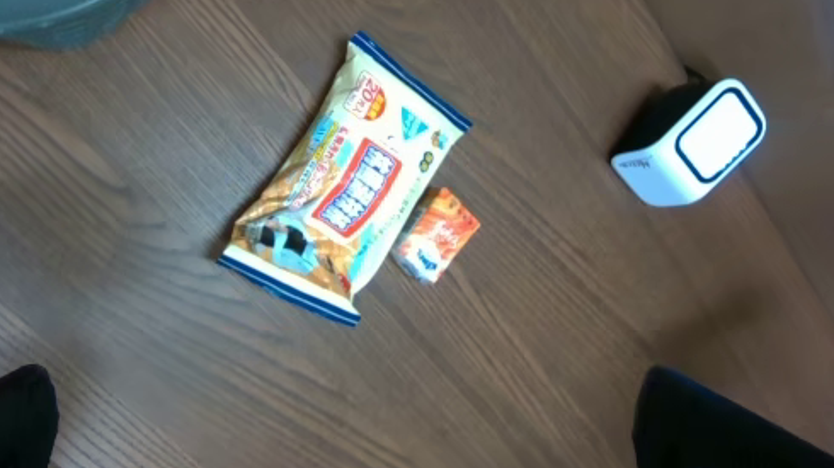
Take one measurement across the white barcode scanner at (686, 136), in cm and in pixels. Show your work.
Actual size ≈ 10.6 cm
Opposite edges: (653, 100), (724, 176)
Size in pixels = √((724 − 653)² + (176 − 100)²) = 104 px
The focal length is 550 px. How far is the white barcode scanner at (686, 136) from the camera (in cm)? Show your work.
Distance = focal length × actual size / size in pixels = 550 × 10.6 / 104 = 56.1 cm
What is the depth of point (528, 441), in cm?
57.5
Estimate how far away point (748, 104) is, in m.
0.551
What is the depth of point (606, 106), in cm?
60.0
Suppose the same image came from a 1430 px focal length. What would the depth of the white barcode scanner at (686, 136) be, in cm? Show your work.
Distance = focal length × actual size / size in pixels = 1430 × 10.6 / 104 = 145.8 cm
